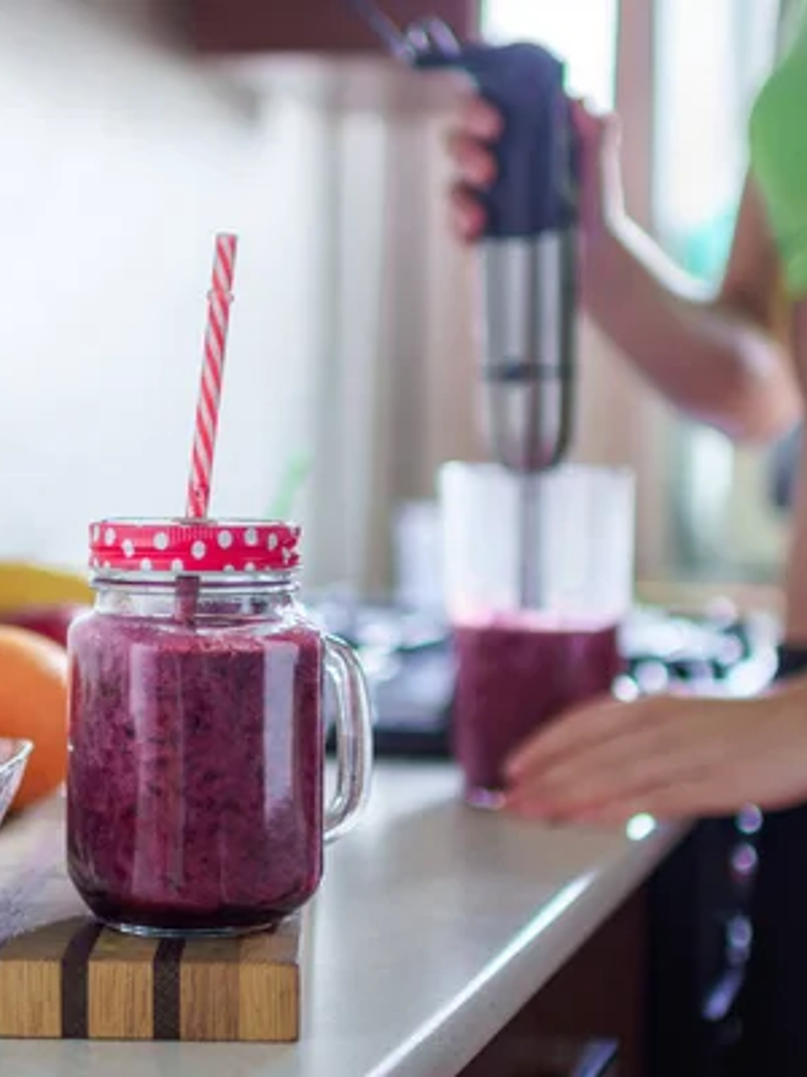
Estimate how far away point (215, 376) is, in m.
0.79
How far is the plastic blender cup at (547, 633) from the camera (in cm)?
131.6
